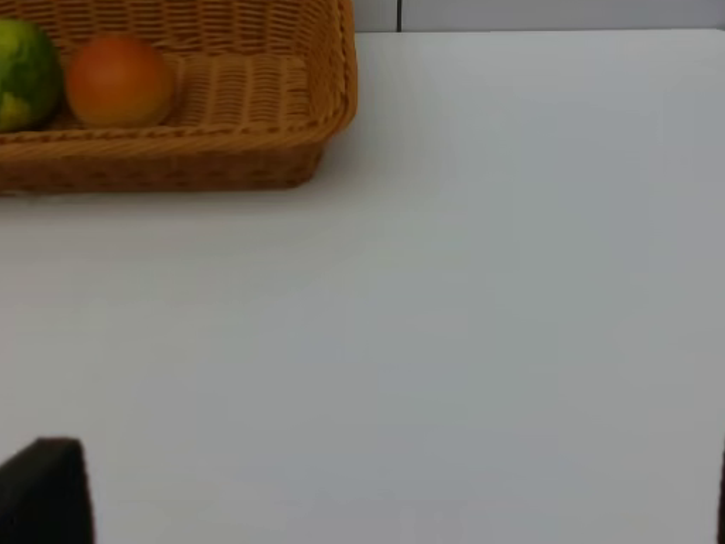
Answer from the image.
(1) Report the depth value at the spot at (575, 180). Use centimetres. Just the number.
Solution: 55.1
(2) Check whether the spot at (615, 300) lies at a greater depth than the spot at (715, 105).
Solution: No
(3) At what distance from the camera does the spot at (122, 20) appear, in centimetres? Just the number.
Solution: 62.5
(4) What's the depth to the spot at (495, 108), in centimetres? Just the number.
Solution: 60.3
